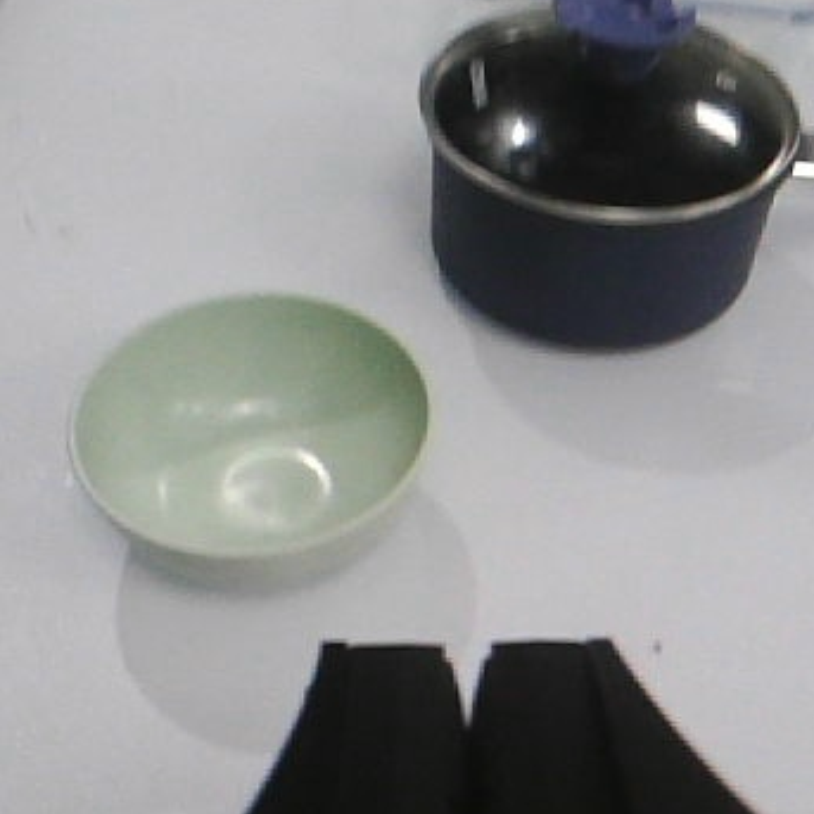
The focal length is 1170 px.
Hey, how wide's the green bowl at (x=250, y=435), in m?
0.132 m.
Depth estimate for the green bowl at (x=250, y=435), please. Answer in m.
0.504 m.
